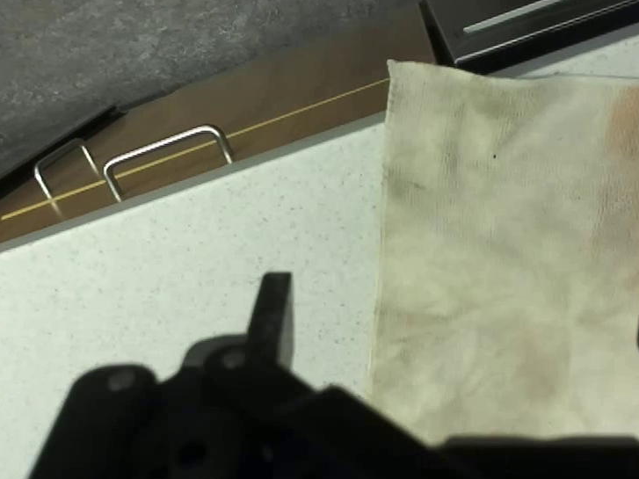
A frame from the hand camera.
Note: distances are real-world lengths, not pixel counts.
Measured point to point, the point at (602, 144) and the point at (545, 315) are 11.7 cm apart.
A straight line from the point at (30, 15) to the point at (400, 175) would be 112.0 cm long.
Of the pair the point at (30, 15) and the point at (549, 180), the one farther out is the point at (30, 15).
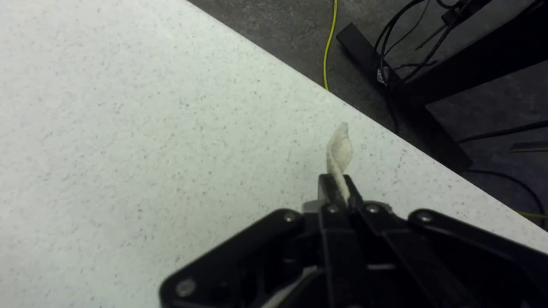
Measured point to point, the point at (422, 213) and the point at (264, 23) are 109.0 cm apart.
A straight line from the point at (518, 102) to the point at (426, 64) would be 37.0 cm long.
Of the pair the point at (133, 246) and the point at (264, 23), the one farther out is the point at (264, 23).
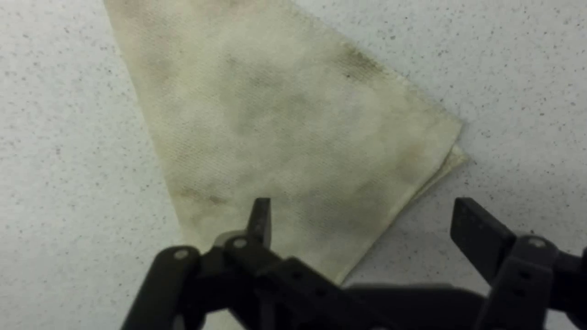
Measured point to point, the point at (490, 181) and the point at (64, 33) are 29.0 cm apart.
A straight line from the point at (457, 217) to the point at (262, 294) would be 10.3 cm long.
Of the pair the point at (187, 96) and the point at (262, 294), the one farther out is the point at (187, 96).
